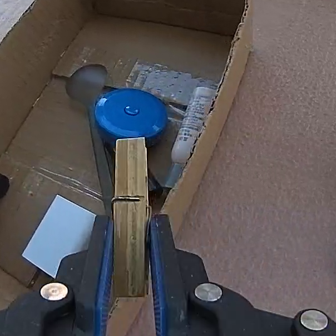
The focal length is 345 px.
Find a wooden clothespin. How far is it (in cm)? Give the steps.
Position in the image: (130, 212)
Edge pixels: (112, 218), (149, 218)
Size in pixels = 149 - 112 = 37 px
Actual size ≈ 1.3 cm
Depth = focal length · actual size / size in pixels = 345 · 1.3 / 37 = 12.1 cm
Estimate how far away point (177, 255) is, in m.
0.10
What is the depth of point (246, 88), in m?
0.25
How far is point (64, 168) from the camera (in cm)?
25.1
